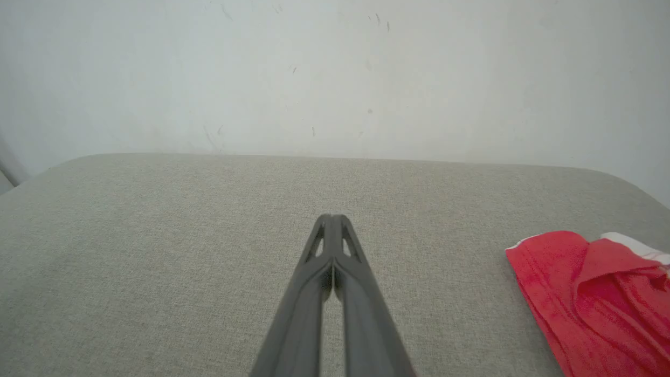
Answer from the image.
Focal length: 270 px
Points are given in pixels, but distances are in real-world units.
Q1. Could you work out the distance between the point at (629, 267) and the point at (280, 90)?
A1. About 55.3 cm

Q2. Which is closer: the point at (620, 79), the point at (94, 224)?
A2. The point at (94, 224)

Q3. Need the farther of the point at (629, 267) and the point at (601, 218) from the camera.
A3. The point at (601, 218)

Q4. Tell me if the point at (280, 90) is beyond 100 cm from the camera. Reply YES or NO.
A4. NO

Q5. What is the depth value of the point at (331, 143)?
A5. About 60.3 cm

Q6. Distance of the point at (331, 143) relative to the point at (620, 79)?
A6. About 54.5 cm

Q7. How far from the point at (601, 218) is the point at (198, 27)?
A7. About 70.1 cm

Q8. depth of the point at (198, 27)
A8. About 50.1 cm

